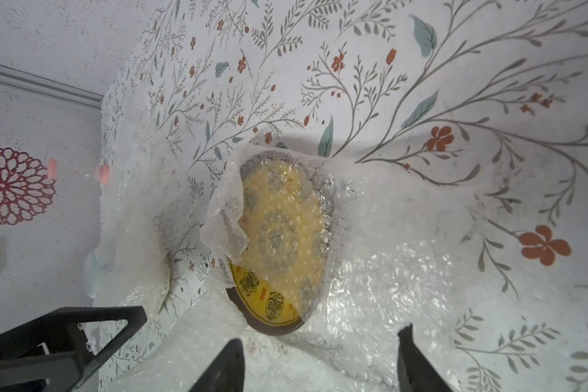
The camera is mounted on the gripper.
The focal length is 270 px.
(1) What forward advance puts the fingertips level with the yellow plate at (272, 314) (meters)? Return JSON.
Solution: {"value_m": 0.112}
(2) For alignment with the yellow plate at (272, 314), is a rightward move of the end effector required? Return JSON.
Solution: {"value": false}
